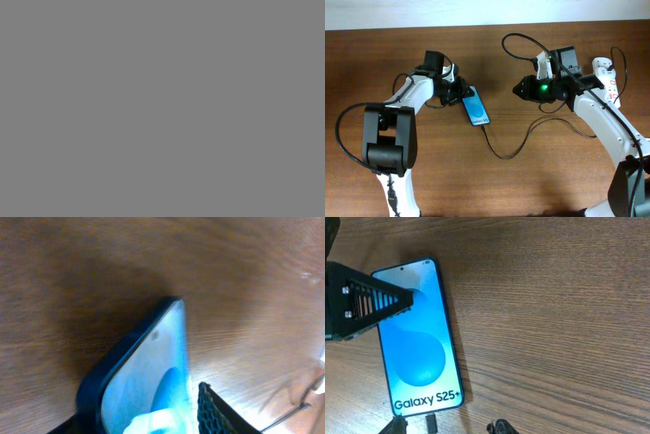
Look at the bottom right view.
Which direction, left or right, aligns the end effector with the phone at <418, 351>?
Left
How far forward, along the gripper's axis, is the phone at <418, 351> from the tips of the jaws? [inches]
6.8 inches
